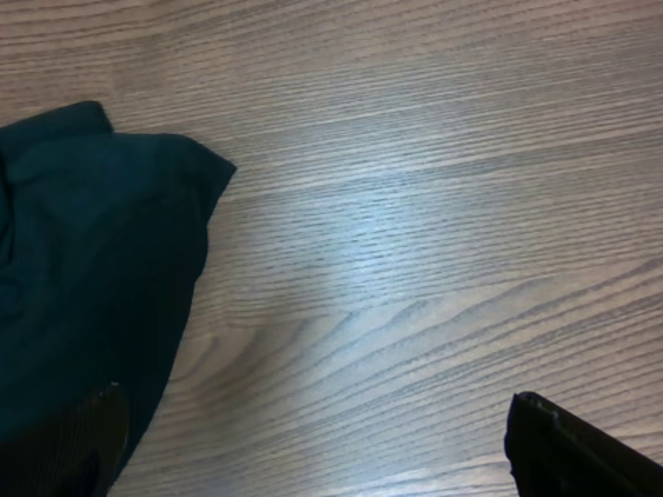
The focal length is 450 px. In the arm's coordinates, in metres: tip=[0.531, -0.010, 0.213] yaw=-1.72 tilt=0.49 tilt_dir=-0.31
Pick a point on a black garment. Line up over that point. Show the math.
Black garment: at (43, 214)
Spot straight below the gripper: (289, 306)
Offset right in the picture ≈ -0.159 m
Offset up in the picture ≈ 0.060 m
Picture right, in the arm's axes = (cos(yaw), sin(yaw)) = (cos(-1.72), sin(-1.72)) = (-0.149, -0.989)
Picture up, in the arm's axes = (-sin(yaw), cos(yaw)) = (0.989, -0.149)
Move = offset right × picture right + offset up × picture up = -0.159 × (-0.149, -0.989) + 0.060 × (0.989, -0.149) = (0.083, 0.148) m
Target = tip + move = (0.531, -0.010) + (0.083, 0.148) = (0.614, 0.138) m
Length of the move = √(0.083² + 0.148²) = 0.170 m
Lined up before moving (within 0.02 m)? 0.170 ≥ 0.02, so no
